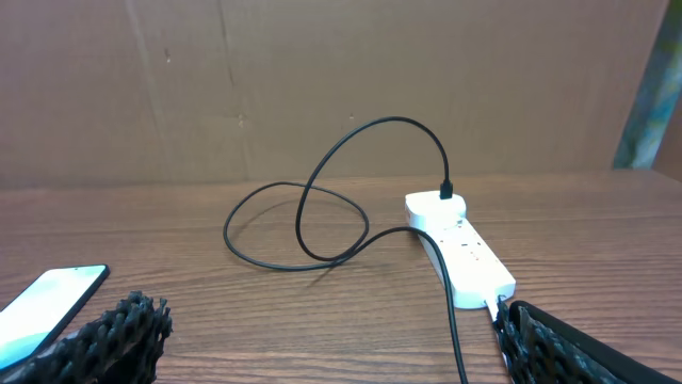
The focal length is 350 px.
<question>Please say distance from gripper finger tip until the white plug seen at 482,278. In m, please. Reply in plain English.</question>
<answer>0.280 meters, roughly.</answer>
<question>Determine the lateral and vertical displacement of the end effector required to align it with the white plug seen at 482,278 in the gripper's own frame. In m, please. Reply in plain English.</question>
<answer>You'd move 0.138 meters to the right and 0.145 meters down.</answer>
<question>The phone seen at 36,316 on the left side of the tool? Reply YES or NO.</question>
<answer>YES</answer>
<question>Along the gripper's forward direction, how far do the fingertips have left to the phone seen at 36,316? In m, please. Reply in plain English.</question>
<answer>Roughly 0.184 meters ahead of the tips.</answer>
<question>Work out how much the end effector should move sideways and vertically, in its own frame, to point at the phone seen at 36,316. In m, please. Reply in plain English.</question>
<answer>Aligning the claw with the phone seen at 36,316 in gripper coordinates takes 0.300 meters to the left and 0.183 meters down.</answer>
